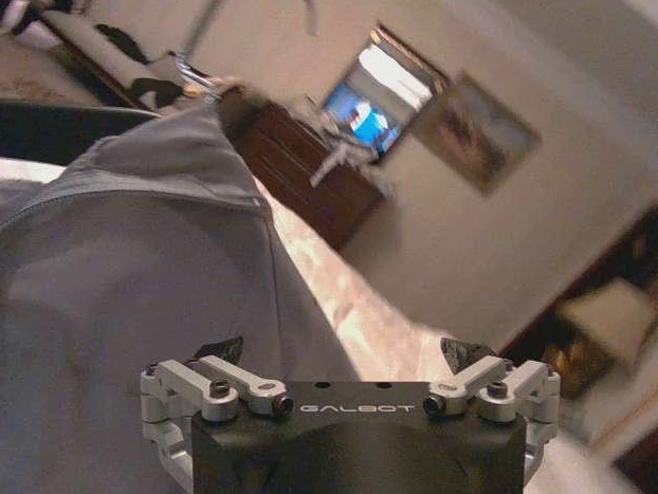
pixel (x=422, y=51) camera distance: 343 centimeters.
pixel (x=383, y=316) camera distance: 150 centimeters.
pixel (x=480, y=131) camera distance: 341 centimeters.
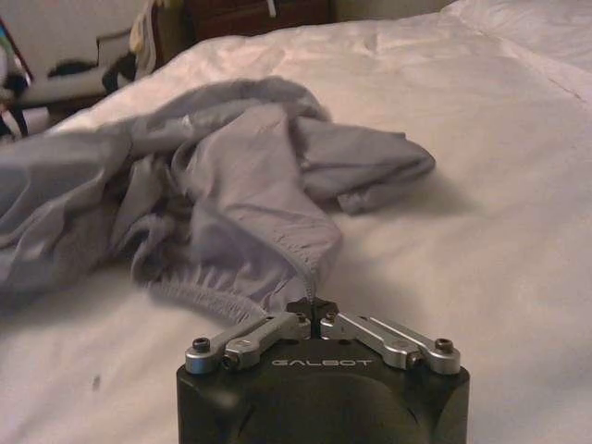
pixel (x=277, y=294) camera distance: 27 centimeters.
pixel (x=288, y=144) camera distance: 38 centimeters.
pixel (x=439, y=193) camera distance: 36 centimeters.
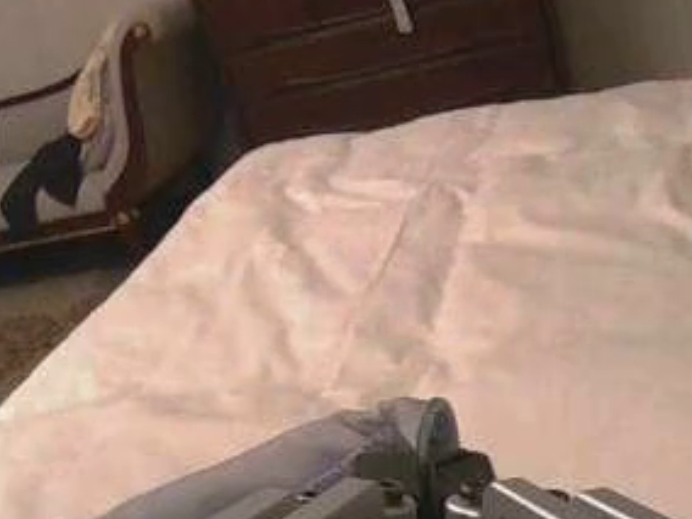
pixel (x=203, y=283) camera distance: 125 centimeters.
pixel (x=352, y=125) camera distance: 329 centimeters.
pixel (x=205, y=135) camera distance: 369 centimeters.
